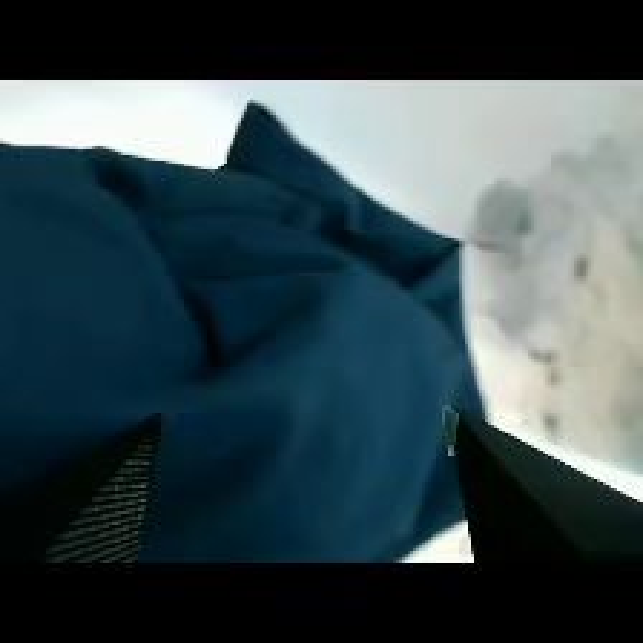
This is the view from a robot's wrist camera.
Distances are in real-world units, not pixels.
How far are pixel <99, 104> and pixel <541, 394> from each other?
About 259 millimetres.
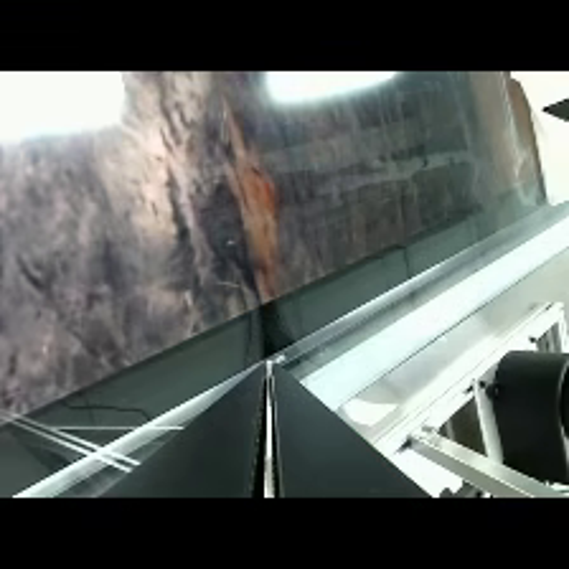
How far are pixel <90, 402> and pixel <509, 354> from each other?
About 489 millimetres.
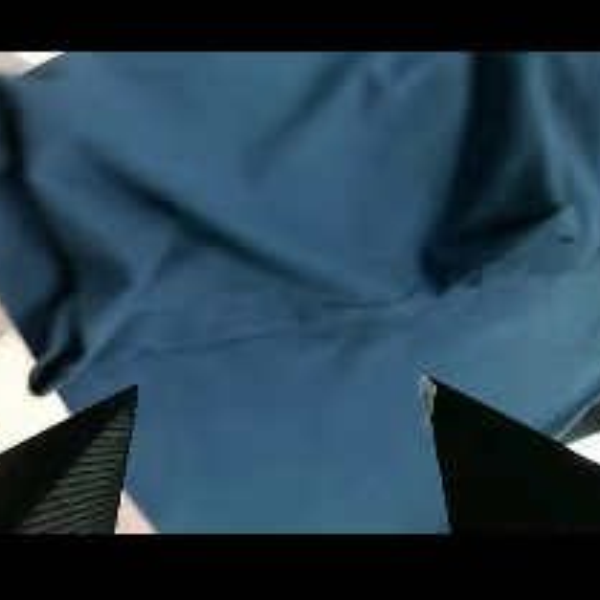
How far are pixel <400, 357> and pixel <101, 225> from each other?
About 198 millimetres.
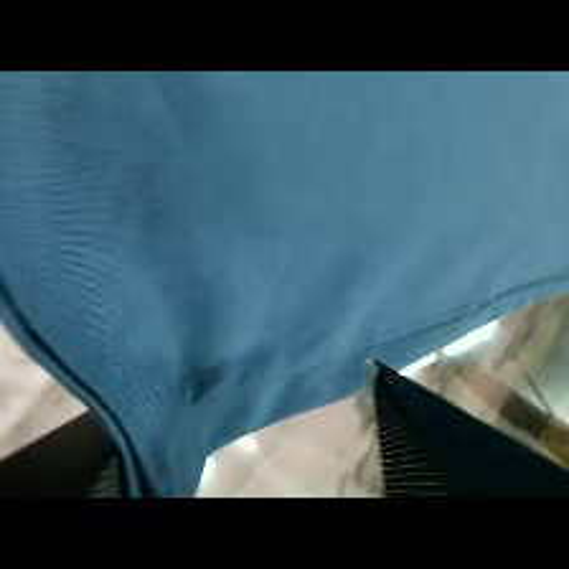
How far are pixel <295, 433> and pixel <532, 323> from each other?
About 168 millimetres.
